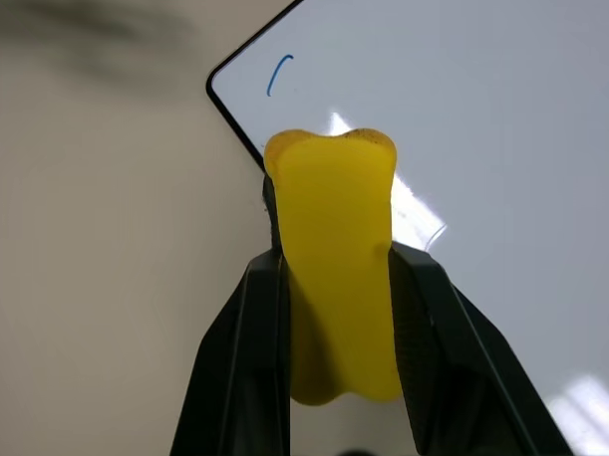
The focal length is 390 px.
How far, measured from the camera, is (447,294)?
0.074 m

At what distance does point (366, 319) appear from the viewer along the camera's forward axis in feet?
0.307

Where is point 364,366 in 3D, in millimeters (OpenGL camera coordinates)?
(14, -33, -93)

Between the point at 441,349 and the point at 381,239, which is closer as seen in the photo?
the point at 441,349

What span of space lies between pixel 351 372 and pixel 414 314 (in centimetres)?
2.5

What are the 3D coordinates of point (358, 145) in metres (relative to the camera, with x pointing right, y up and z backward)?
(0.014, 0.021, -0.100)

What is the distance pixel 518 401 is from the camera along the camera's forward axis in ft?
0.198

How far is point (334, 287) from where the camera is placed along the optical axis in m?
0.093

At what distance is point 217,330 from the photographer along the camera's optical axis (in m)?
0.068

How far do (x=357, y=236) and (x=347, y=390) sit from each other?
1.41 inches

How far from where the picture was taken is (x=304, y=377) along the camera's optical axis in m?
0.092

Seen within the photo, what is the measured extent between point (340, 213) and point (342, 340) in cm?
3.0

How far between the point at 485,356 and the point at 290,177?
5.5cm

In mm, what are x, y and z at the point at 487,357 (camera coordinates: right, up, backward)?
(30, -21, -64)

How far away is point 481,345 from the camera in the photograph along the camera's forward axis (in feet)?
0.214

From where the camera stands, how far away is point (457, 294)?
7.5cm

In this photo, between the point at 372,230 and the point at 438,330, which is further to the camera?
the point at 372,230

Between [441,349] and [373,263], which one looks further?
[373,263]

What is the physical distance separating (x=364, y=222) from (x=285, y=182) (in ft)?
0.069

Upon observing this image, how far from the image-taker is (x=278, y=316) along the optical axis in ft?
0.234

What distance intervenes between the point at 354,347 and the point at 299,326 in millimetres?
14
